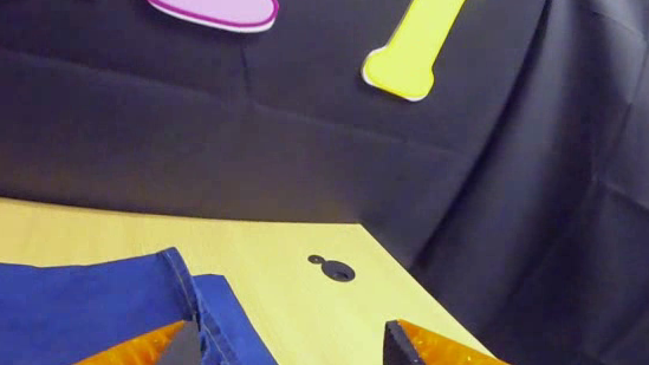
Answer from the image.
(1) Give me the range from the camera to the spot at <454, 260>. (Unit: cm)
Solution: Roughly 80.1 cm from the viewpoint.
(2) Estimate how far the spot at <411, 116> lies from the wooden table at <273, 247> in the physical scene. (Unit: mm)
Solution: I'd say 326 mm.
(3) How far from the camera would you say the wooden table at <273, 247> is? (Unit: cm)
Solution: Maybe 60.3 cm.
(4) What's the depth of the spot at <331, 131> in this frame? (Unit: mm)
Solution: Roughly 528 mm.
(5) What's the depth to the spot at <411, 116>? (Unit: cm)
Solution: 58.0 cm from the camera.
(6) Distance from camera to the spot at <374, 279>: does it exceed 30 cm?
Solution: yes
